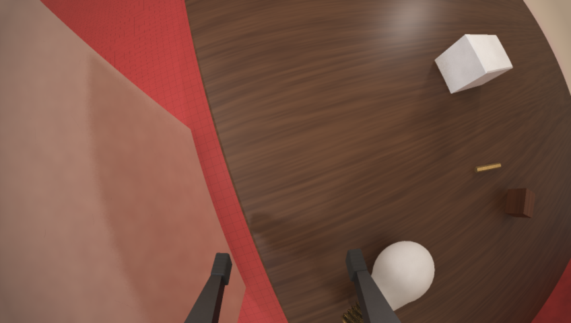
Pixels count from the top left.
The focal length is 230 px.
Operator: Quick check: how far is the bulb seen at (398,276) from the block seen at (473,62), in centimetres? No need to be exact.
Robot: roughly 19 cm
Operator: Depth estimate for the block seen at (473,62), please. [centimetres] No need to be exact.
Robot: roughly 14 cm
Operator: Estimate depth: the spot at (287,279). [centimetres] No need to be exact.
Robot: roughly 16 cm
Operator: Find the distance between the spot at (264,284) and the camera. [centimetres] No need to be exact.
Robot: roughly 102 cm
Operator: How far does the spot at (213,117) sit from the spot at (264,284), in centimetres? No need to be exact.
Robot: roughly 107 cm
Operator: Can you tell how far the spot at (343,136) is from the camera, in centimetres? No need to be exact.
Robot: roughly 17 cm
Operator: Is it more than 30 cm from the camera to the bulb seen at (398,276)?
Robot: no
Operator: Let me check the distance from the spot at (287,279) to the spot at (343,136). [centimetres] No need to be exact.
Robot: roughly 12 cm
